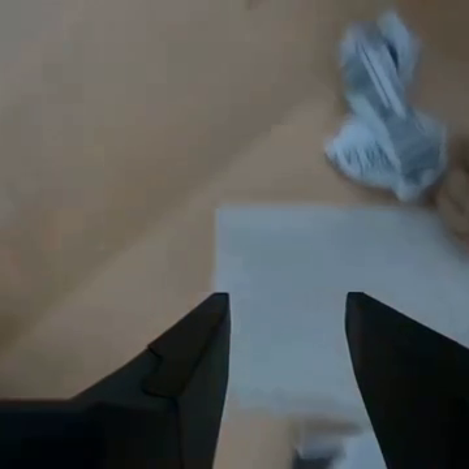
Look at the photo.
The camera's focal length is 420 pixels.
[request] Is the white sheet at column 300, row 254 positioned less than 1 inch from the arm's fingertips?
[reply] Nope
